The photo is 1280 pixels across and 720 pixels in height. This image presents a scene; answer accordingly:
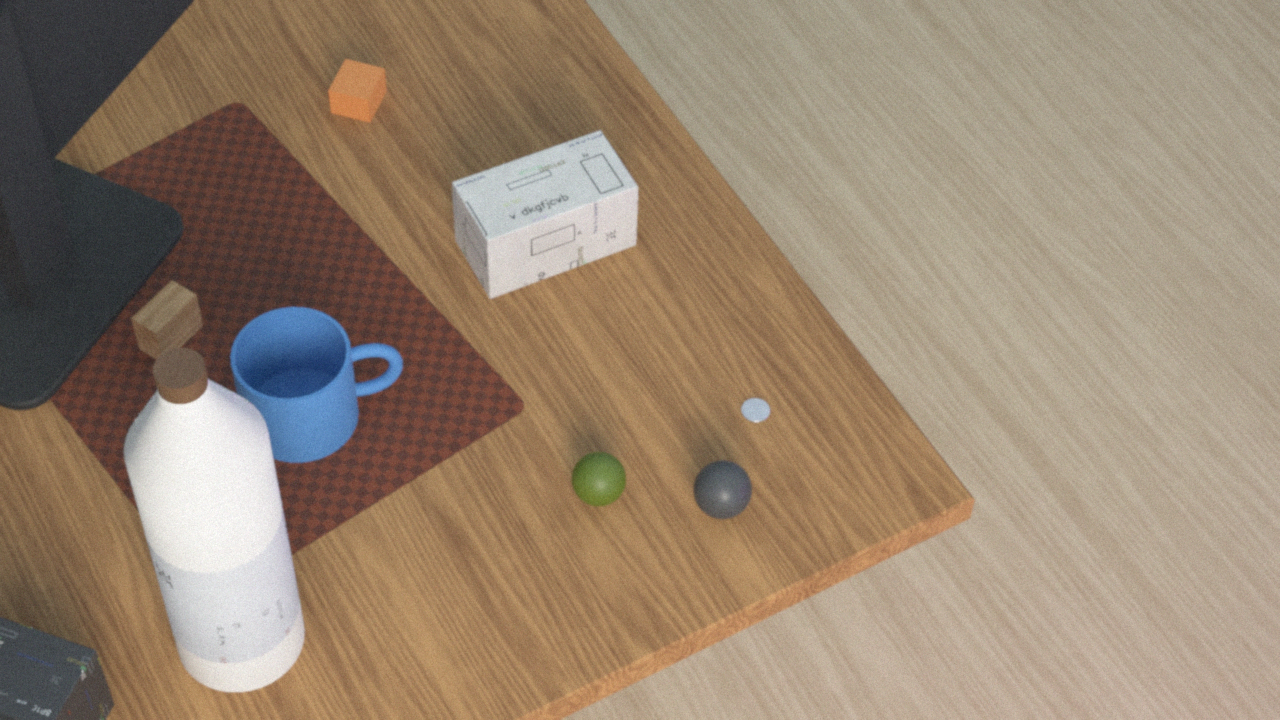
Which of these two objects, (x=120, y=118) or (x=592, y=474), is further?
(x=120, y=118)

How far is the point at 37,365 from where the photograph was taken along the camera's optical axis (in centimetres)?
167.9

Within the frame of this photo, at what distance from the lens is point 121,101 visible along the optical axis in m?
1.86

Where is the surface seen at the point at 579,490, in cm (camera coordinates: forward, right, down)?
(160.6, -4.4, 9.4)

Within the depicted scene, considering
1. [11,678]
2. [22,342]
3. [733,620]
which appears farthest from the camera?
[22,342]

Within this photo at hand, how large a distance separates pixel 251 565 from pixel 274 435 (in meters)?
0.22

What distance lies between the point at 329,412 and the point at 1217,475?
4.653ft

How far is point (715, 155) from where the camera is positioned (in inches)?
117.33

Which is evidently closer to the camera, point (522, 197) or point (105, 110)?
point (522, 197)

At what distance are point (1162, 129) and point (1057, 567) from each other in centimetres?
73.5

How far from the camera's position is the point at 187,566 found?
1401mm

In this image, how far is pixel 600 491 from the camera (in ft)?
5.25

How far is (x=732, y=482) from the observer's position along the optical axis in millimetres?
1594

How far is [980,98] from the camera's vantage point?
3.06 metres

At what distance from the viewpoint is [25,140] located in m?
1.61

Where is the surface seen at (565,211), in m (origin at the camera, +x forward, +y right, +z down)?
(1.705, -0.057, -0.113)

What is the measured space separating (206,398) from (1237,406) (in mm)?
1741
